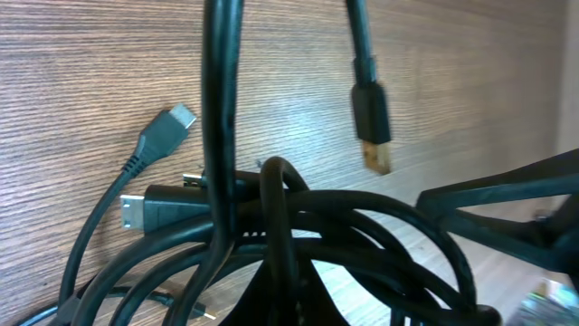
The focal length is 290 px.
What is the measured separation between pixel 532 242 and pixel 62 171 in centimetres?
23.6

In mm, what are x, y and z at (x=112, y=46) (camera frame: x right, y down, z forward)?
(-98, -65, 161)

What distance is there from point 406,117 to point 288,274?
0.923ft

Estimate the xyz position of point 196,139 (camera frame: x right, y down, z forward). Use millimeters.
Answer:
(-61, -16, 192)

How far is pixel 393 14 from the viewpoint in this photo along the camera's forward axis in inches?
11.06

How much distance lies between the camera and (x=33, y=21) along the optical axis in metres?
0.142

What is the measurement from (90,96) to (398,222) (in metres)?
0.299

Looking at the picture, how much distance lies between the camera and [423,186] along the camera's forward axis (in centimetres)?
34.3

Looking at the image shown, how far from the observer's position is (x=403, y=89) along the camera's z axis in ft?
0.989

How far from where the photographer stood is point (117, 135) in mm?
167

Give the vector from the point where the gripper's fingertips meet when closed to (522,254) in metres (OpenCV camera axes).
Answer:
(0.109, 0.009, 0.039)

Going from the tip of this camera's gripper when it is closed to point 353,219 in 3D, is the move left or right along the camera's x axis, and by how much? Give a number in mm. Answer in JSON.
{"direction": "right", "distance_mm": 21}

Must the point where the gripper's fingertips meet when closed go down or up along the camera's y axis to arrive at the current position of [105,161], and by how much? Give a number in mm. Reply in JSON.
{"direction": "up", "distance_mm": 35}

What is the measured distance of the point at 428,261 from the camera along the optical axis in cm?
36.7

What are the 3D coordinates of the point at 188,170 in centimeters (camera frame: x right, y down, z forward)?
(-6.6, 0.4, 19.2)

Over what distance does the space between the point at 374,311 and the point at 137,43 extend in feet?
1.077

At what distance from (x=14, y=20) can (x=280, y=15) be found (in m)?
0.152

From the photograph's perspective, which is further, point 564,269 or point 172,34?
point 172,34

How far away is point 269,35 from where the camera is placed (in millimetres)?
212

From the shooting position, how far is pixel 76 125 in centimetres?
15.6

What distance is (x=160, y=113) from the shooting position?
177 mm

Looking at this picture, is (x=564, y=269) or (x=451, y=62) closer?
(x=564, y=269)

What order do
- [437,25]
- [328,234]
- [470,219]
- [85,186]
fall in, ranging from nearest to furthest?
1. [328,234]
2. [470,219]
3. [85,186]
4. [437,25]

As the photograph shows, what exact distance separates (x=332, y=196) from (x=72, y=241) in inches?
6.06

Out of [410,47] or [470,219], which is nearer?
[470,219]

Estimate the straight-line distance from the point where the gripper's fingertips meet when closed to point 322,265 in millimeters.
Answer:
186

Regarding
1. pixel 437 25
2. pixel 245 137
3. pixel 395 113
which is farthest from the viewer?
pixel 437 25
